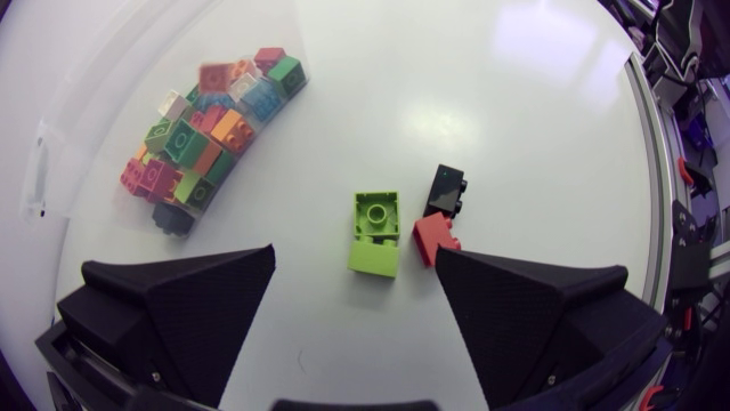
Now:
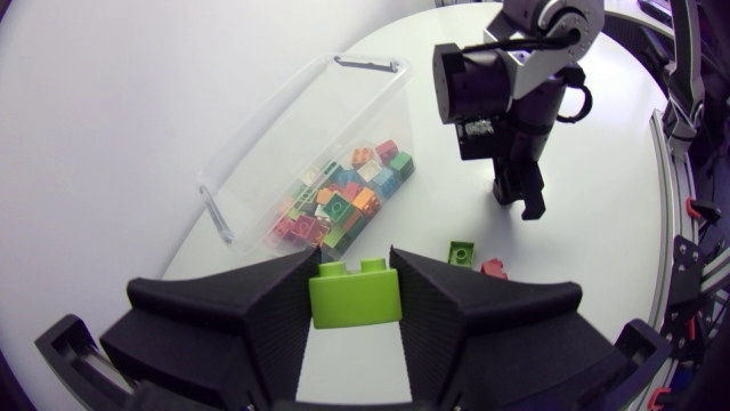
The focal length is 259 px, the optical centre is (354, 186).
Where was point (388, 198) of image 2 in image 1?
[267, 123]
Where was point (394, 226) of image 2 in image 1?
[275, 166]
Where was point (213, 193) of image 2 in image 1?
[54, 145]
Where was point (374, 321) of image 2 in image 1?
moved
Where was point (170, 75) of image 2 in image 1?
out of view
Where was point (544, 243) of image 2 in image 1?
[510, 193]
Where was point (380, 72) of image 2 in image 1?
out of view
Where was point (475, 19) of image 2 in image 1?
out of view
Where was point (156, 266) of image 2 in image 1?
[53, 246]
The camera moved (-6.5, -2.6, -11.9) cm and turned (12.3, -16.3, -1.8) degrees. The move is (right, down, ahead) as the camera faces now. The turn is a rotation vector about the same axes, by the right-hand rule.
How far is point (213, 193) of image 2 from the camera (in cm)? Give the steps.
Same point in image 1: (54, 145)
Lens distortion: too large to triangulate
Estimated depth ≈ 31.8 cm
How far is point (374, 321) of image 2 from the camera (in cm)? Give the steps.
Same point in image 1: it moved, so can't triangulate
Estimated depth ≈ 8.2 cm
